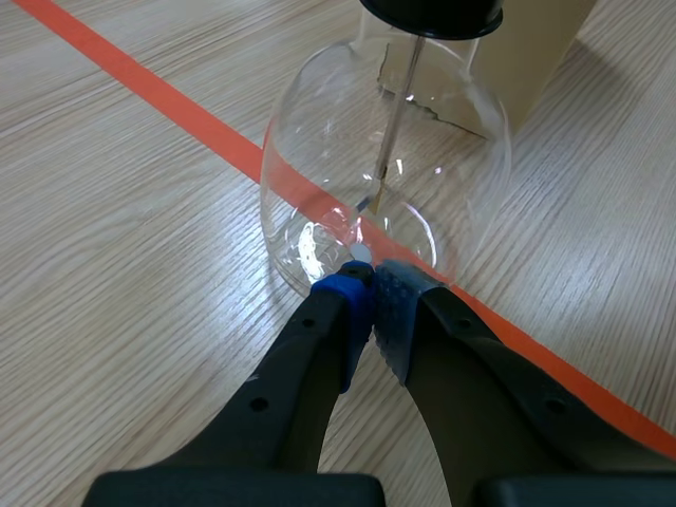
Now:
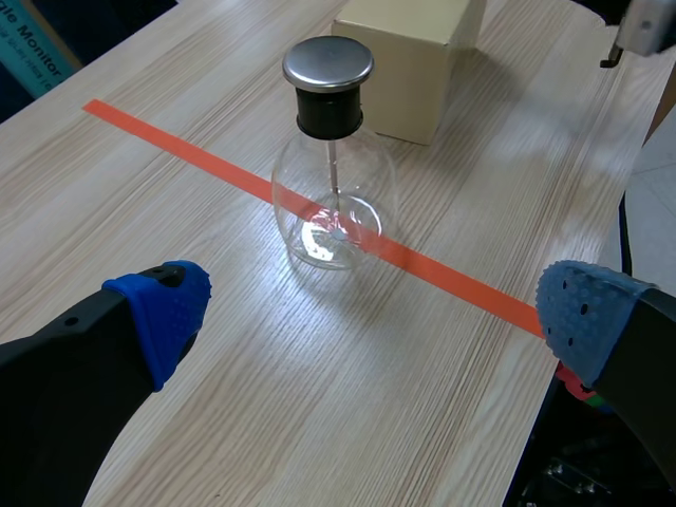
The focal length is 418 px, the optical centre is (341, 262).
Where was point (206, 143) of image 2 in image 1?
[171, 72]
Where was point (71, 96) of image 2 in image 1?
out of view
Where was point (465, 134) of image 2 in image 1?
[562, 139]
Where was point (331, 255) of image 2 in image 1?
hidden
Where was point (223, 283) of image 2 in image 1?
[142, 301]
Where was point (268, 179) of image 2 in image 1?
[259, 141]
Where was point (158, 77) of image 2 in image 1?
out of view
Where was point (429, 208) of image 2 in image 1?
[510, 237]
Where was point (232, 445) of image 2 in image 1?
out of view
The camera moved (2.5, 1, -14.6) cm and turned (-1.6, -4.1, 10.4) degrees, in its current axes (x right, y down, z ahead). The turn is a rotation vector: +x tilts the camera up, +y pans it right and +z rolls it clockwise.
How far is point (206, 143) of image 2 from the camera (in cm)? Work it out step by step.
Same point in image 1: (171, 72)
Lens distortion: small
With the camera's turn undone = (171, 72) rotated by (1.6, 4.1, -10.4) degrees = (171, 94)
Parallax in y = 94 - 143 = -49 px
Pixels from centre = 94 - 262 = -168 px
Depth = (focal length * move down - pixels from centre * move ahead) / parallax = (418 * 1 - (-168) * (-14.6)) / (-49) = (418 - 2452.8) / (-49) = -2034.8 / (-49) = 41.5 cm
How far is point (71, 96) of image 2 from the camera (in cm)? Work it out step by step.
Same point in image 1: out of view, so can't triangulate
Depth: about 47.4 cm
